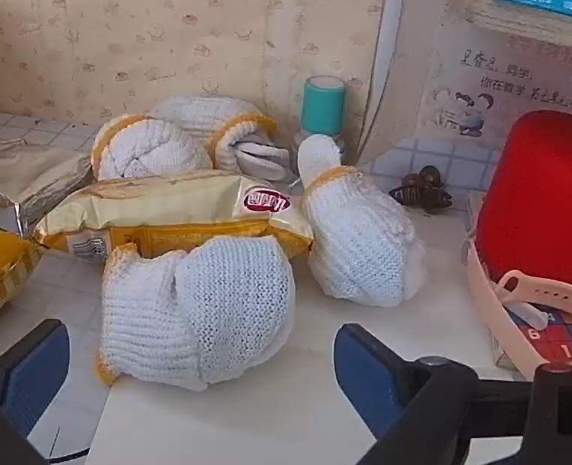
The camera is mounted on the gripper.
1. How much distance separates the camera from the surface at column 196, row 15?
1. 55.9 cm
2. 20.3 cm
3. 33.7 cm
3. 33.7 cm
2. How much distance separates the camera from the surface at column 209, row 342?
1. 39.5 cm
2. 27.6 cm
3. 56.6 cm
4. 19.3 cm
4. 19.3 cm
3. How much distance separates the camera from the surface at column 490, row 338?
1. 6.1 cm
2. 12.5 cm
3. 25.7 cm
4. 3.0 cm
3. 25.7 cm
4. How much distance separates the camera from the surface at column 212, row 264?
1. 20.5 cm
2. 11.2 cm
1. 20.5 cm
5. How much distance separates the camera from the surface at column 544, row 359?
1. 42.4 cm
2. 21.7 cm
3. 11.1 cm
2. 21.7 cm
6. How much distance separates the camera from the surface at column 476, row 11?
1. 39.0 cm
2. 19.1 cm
2. 19.1 cm
